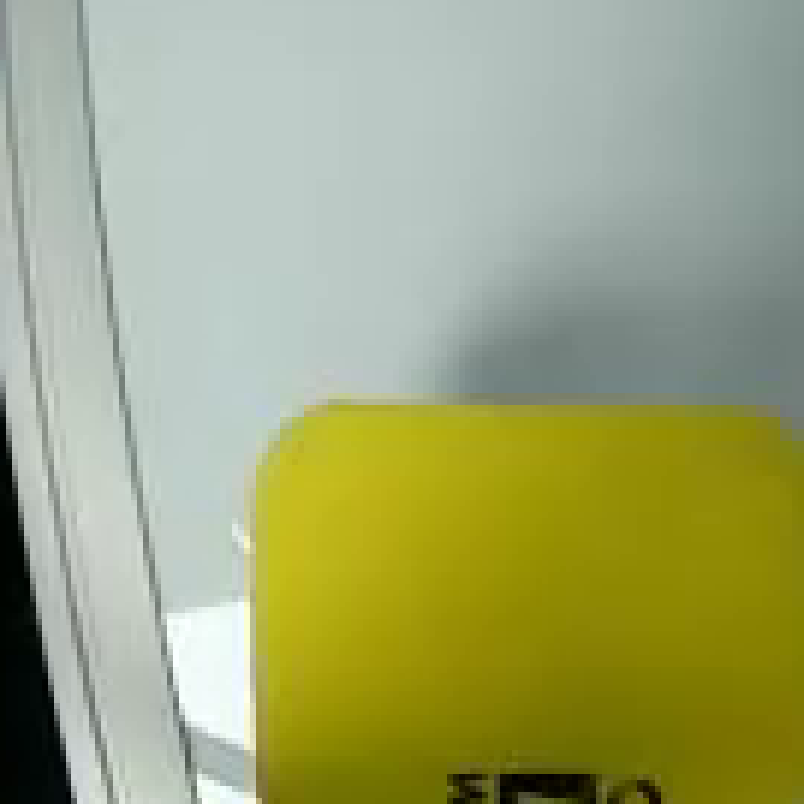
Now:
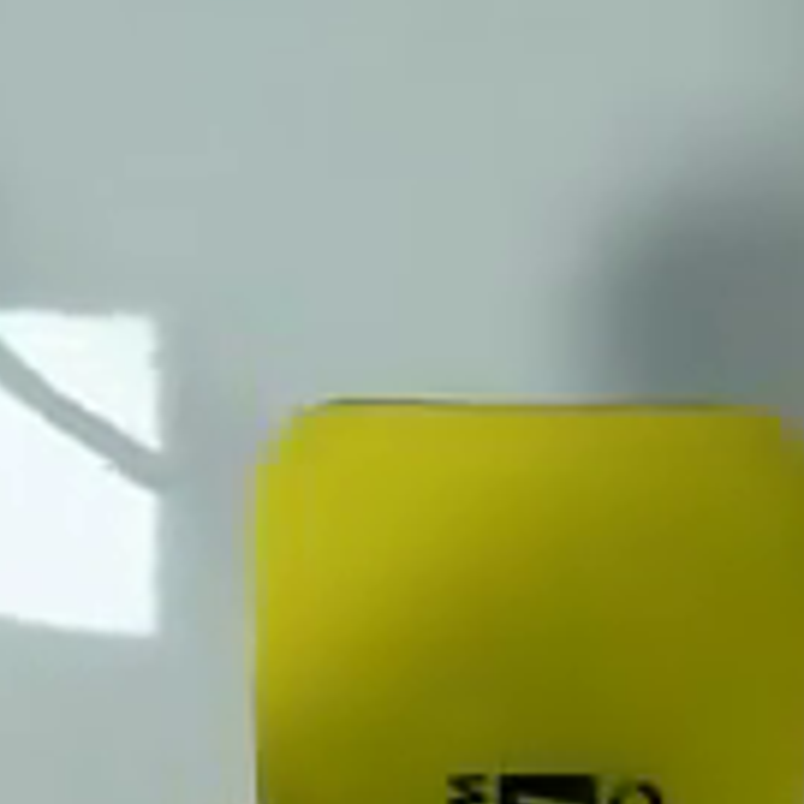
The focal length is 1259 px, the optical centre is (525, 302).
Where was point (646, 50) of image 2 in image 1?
out of view
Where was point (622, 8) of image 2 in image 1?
out of view
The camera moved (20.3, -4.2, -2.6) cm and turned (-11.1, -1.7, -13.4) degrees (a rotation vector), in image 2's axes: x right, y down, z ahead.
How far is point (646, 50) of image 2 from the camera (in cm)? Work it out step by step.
Same point in image 1: out of view, so can't triangulate
Depth ≈ 18.8 cm
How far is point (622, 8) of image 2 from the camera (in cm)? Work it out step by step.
Same point in image 1: out of view, so can't triangulate
Depth ≈ 18.8 cm
